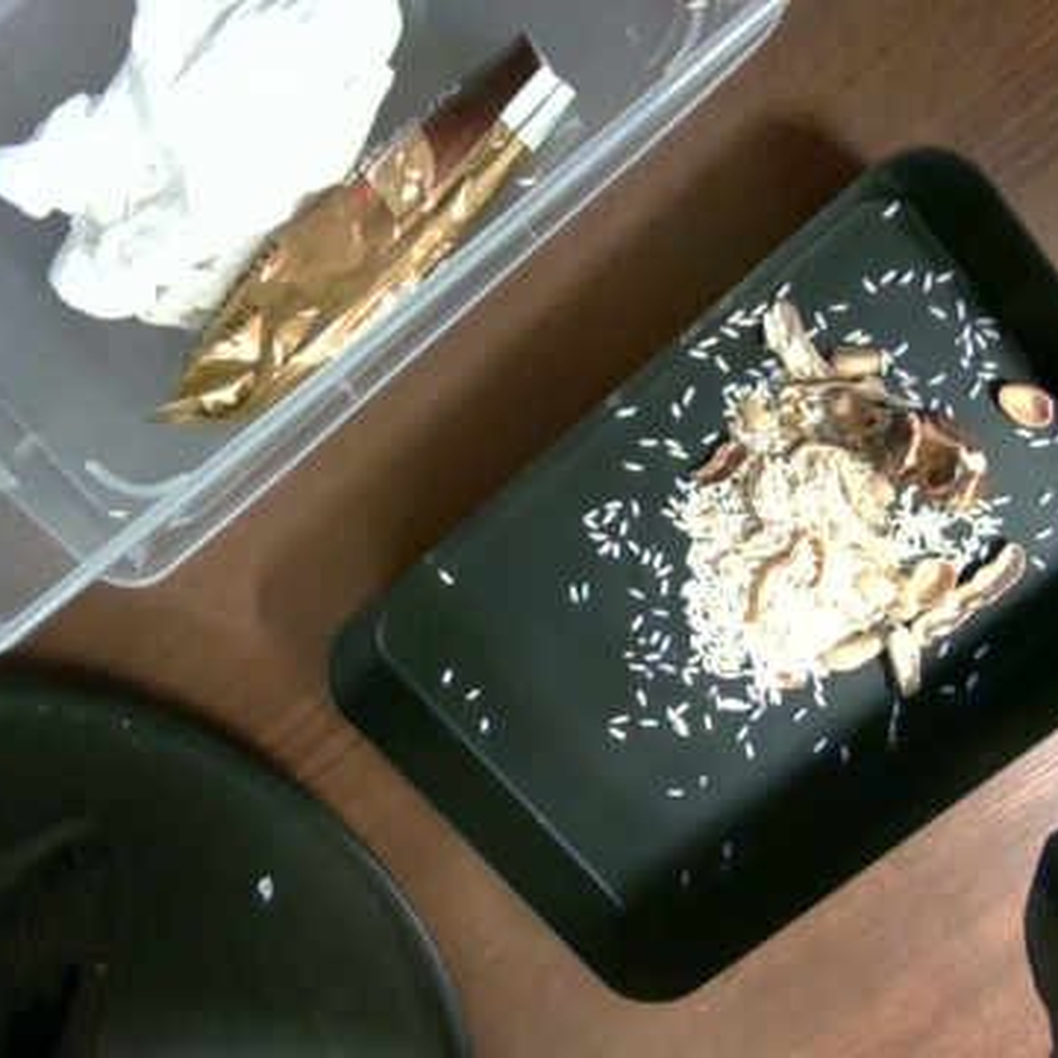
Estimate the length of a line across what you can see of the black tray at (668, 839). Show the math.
Physical span ≈ 19.1 cm
Edges: (623, 387), (936, 814)
Span in the image = √((936 − 623)² + (814 − 387)²) = 529 px
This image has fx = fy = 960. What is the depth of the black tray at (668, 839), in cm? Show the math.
Distance = focal length × physical span / span in the image = 960 × 19.1 / 529 = 34.7 cm
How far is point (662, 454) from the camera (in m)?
0.35
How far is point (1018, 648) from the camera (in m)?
0.36
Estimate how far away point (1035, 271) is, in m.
0.30
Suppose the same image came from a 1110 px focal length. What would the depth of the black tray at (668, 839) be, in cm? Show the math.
Distance = focal length × physical span / span in the image = 1110 × 19.1 / 529 = 40.1 cm
